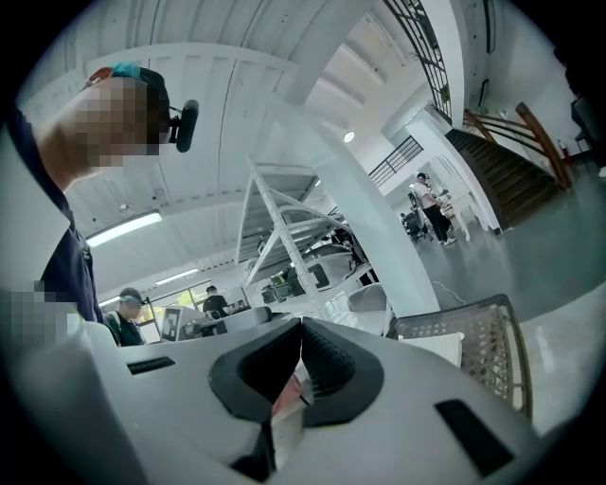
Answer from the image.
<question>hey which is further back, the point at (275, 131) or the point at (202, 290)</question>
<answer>point at (202, 290)</answer>
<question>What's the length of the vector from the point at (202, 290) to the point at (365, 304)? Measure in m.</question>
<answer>5.02</answer>
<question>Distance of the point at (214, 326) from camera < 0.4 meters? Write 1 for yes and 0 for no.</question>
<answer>1</answer>
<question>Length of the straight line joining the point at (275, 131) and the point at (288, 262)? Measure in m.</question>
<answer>1.57</answer>
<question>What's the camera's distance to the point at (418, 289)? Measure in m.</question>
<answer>0.65</answer>
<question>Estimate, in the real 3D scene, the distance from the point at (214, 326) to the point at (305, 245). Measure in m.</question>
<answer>1.31</answer>
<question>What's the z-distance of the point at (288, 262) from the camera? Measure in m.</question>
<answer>1.87</answer>
